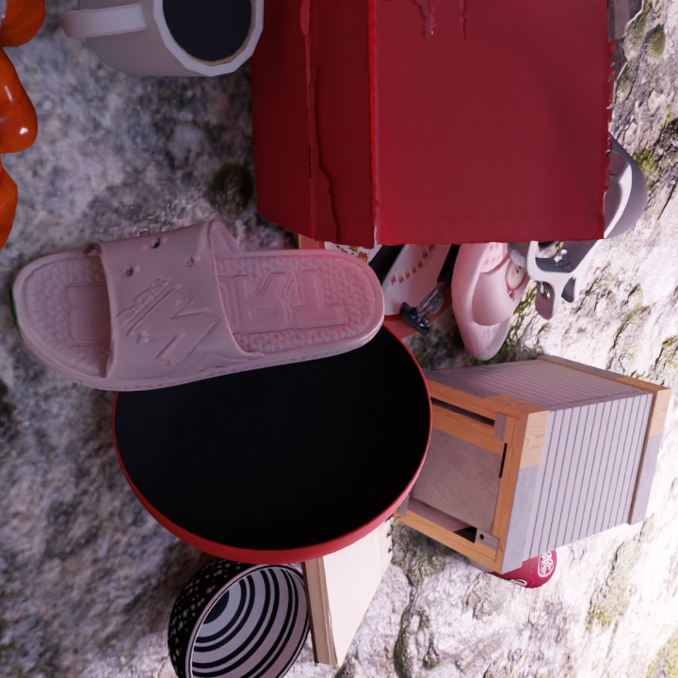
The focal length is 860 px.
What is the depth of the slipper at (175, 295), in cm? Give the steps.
Opposite edges: (22, 337), (374, 271)
Physical span parallel to the image plane ≈ 22.5 cm
Span in the image = √((374 − 22)² + (337 − 271)²) = 358 px
Depth = focal length × physical span ÷ span in the image = 860 × 22.5 ÷ 358 = 54.1 cm
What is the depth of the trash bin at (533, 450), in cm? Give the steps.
Opposite edges: (398, 510), (646, 510)
Physical span parallel to the image plane ≈ 24.4 cm
Span in the image = 646 − 398 = 248 px
Depth = focal length × physical span ÷ span in the image = 860 × 24.4 ÷ 248 = 84.6 cm
